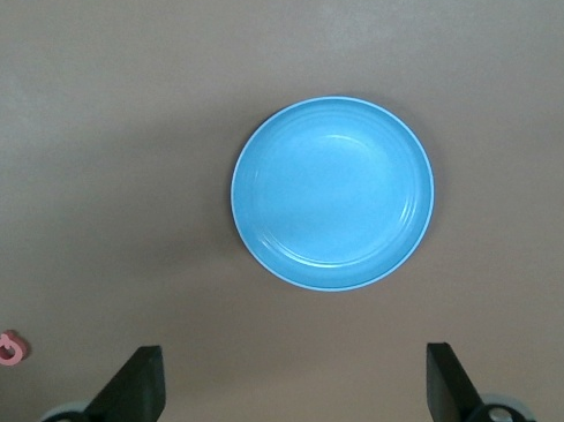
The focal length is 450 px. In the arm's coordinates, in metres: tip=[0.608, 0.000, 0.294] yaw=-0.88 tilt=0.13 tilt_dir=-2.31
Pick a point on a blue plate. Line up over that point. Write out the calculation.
Blue plate: at (331, 188)
Where the gripper would land: (305, 176)
Offset right in the image ≈ 0.025 m
Offset up in the image ≈ -0.013 m
Image right, in the arm's axes = (cos(yaw), sin(yaw)) = (cos(-0.88), sin(-0.88)) = (0.637, -0.771)
Image up, in the arm's axes = (-sin(yaw), cos(yaw)) = (0.771, 0.637)
Move = offset right · image right + offset up · image up = 0.025 · (0.637, -0.771) + (-0.013) · (0.771, 0.637) = (0.006, -0.028) m
Target = tip + move = (0.608, 0.000) + (0.006, -0.028) = (0.614, -0.028) m
Distance to move = √(0.006² + (-0.028)²) = 0.029 m
Lined up already (within 0.02 m)? 0.029 ≥ 0.02, so no
